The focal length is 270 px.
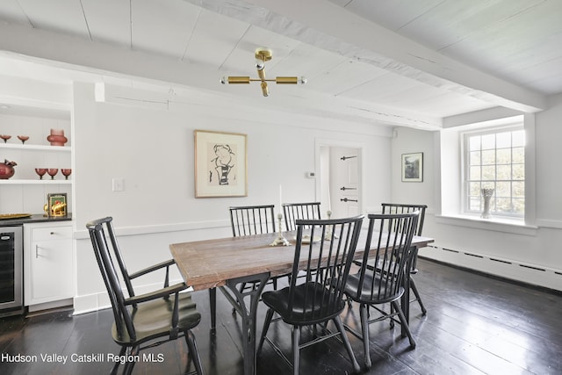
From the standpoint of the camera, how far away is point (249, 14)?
132cm

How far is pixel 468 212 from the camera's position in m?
4.25

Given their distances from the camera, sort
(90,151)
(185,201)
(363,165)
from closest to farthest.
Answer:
(90,151)
(185,201)
(363,165)

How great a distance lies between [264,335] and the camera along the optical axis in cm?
194

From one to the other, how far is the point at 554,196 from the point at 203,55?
13.2ft

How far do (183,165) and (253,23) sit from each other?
2139 mm

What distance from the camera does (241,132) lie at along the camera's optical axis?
139 inches

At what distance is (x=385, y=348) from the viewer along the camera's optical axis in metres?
2.05

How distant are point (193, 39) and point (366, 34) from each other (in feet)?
3.85

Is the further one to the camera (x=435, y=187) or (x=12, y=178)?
(x=435, y=187)

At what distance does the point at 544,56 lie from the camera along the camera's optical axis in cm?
211

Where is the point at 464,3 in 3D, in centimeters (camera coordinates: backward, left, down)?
(-147, -100, -100)

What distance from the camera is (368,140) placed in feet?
15.4

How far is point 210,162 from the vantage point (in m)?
3.30

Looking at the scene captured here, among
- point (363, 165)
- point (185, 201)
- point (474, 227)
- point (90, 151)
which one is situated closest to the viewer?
point (90, 151)

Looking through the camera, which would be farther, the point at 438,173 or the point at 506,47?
the point at 438,173

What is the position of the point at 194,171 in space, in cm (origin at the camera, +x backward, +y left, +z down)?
(-323, 104, -19)

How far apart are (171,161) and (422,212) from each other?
9.13 ft

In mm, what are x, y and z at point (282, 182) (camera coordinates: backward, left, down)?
(-3861, -19, -76)

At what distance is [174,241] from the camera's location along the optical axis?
315 centimetres

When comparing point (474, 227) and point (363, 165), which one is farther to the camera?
point (363, 165)

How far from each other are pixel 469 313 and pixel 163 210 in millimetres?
3318

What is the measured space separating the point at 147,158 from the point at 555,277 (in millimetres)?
4785
